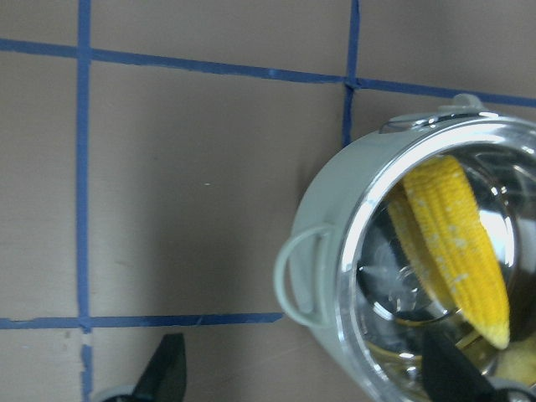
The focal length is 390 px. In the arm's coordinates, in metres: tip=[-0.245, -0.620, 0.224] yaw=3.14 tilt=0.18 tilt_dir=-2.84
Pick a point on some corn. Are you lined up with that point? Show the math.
Corn: pixel (440, 196)
Spot straight below the gripper: (243, 247)
Gap right in the picture ≈ 0.156 m
Gap up in the picture ≈ 0.052 m
Picture right, in the arm's axes = (cos(yaw), sin(yaw)) = (cos(3.14), sin(3.14)) = (-1.000, 0.002)
Picture up, in the arm's axes = (-sin(yaw), cos(yaw)) = (-0.002, -1.000)
Move = gap right * picture right + gap up * picture up = 0.156 * (-1.000, 0.002) + 0.052 * (-0.002, -1.000) = (-0.156, -0.052) m
Goal = tip + move = (-0.245, -0.620) + (-0.156, -0.052) = (-0.401, -0.672) m
Distance to move = sqrt((-0.156)^2 + (-0.052)^2) = 0.164 m
Lined up (within 0.02 m)? 0.164 >= 0.02, so no
